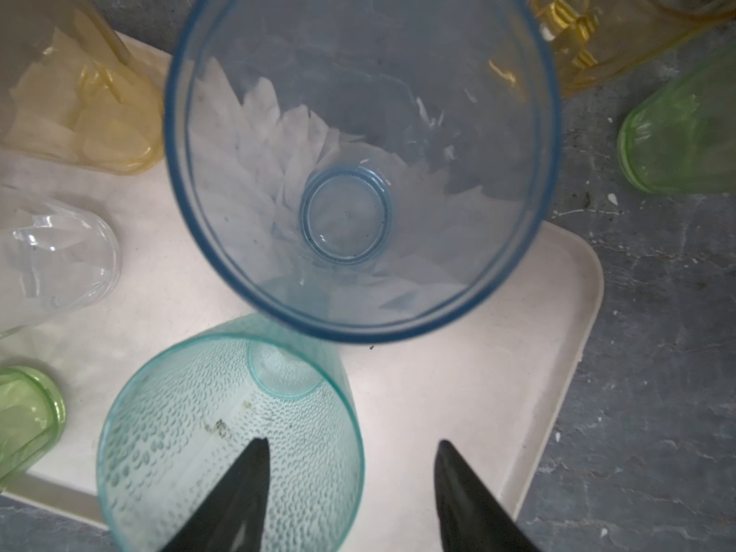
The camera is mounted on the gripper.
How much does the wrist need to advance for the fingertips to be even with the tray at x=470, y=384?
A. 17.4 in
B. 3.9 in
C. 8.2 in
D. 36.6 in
B
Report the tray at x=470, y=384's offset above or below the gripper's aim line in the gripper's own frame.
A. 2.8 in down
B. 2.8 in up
A
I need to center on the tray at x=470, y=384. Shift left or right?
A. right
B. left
A
